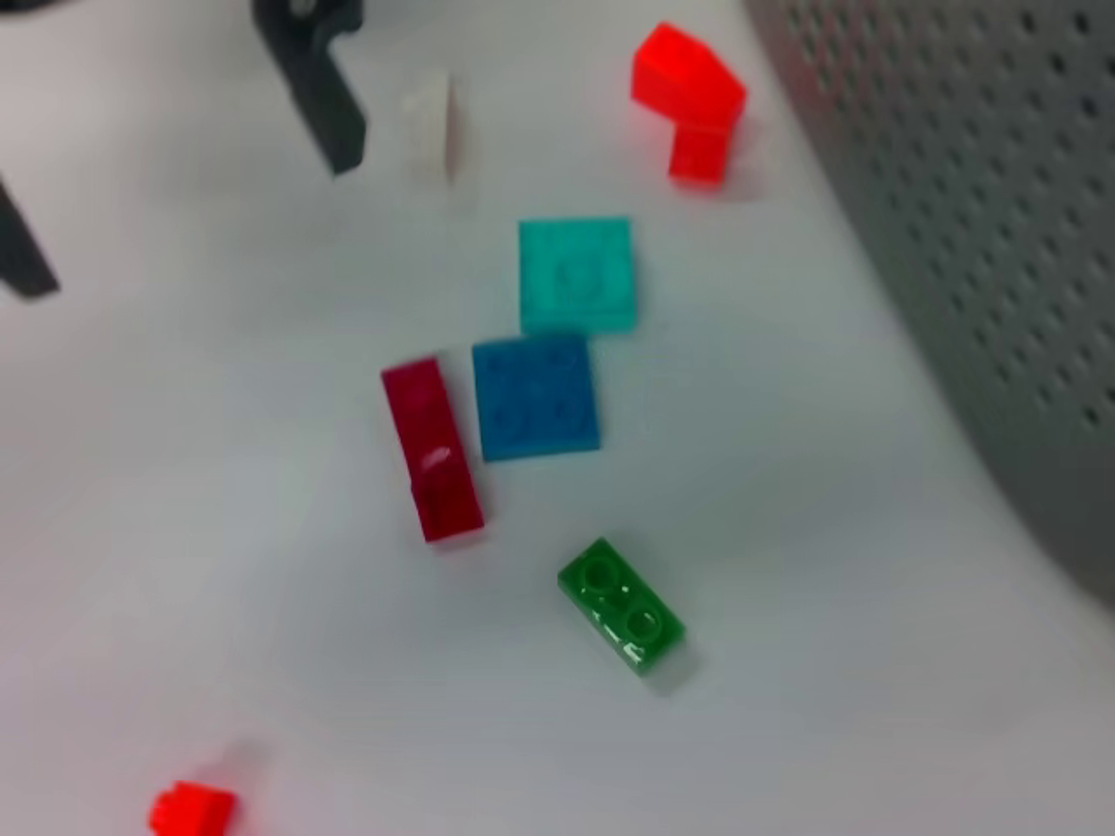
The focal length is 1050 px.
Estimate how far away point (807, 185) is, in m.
0.316
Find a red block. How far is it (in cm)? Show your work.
Pixel: (443, 492)
Edges: (408, 366), (455, 533)
Size in the image = sqrt((455 - 408)^2 + (533 - 366)^2) = 173 px
Actual size: about 4.8 cm
Depth = focal length * actual size / size in the image = 1050 * 4.8 / 173 = 29.1 cm
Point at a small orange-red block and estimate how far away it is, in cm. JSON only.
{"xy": [187, 810], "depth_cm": 24.2}
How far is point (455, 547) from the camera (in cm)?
27.8
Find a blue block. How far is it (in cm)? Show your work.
Pixel: (535, 401)
Edges: (478, 403), (592, 389)
Size in the image = sqrt((592 - 478)^2 + (403 - 389)^2) = 115 px
Actual size: about 3.1 cm
Depth = focal length * actual size / size in the image = 1050 * 3.1 / 115 = 28.3 cm
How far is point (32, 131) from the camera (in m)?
0.333
